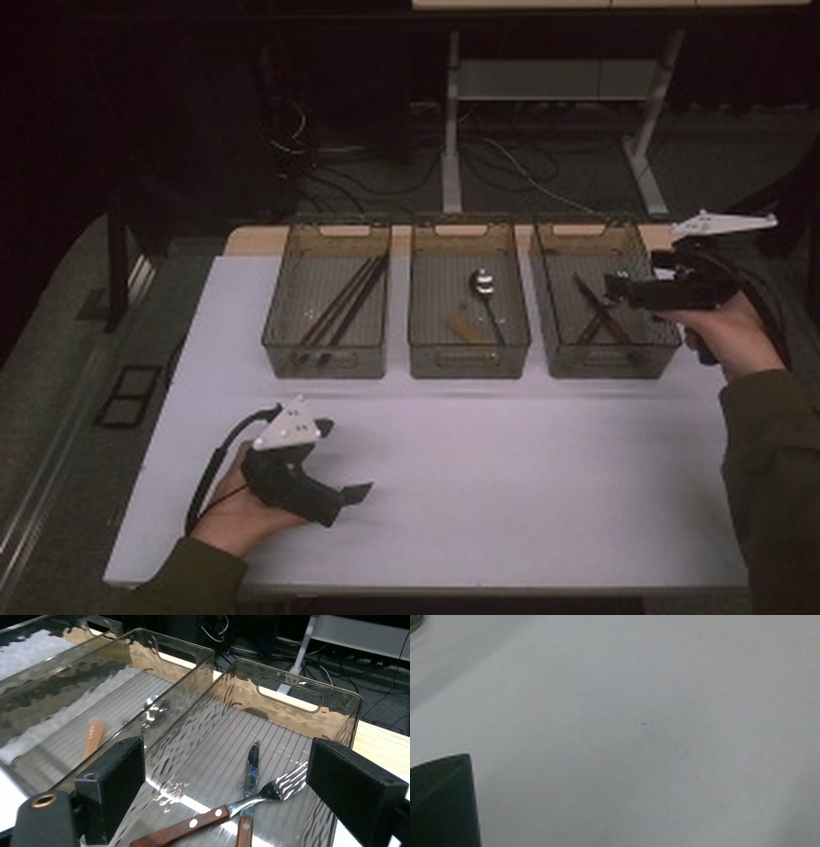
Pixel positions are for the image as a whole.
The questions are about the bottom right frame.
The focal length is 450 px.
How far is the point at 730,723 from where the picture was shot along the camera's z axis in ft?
0.518

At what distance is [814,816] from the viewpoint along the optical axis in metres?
0.136

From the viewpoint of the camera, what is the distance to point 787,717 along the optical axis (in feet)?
0.526

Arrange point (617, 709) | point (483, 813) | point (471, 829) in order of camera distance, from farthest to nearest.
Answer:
1. point (617, 709)
2. point (483, 813)
3. point (471, 829)

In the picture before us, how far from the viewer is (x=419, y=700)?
0.162 m

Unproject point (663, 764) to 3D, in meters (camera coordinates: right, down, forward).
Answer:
(0.016, 0.011, 0.147)

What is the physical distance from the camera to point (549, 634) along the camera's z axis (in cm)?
18.3

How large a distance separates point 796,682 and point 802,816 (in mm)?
59

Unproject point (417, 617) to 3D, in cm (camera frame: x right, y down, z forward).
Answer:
(-7.6, -4.3, 18.1)

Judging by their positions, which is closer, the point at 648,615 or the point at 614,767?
the point at 614,767

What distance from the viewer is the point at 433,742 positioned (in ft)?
0.497

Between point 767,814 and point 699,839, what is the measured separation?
2.4 centimetres

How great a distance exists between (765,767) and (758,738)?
1.2 centimetres

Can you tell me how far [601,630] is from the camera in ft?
0.610

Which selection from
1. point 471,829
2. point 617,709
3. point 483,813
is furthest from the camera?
point 617,709

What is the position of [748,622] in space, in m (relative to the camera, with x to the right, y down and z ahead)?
(0.058, -0.047, 0.192)

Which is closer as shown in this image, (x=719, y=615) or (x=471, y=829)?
(x=471, y=829)

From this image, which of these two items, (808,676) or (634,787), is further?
(808,676)

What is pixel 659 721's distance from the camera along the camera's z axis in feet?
0.519

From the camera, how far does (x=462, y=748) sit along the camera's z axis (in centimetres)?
15.0

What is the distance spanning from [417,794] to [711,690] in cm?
11.8

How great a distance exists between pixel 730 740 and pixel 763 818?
3.1 cm

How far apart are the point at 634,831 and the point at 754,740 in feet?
0.179
